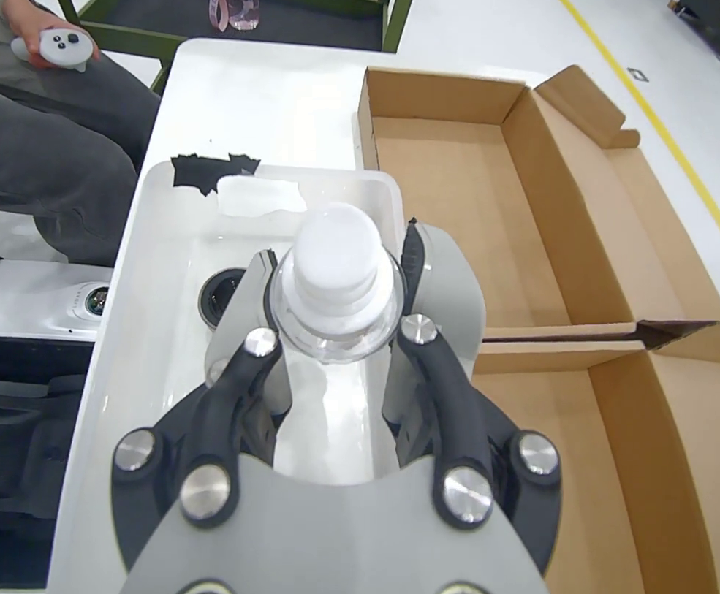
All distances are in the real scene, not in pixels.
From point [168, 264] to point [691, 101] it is 112.1 inches.
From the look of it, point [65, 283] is 20.8 inches from the camera.
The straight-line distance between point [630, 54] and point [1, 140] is 115.4 inches.
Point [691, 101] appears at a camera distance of 72.0 inches.
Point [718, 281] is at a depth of 50.6 inches.
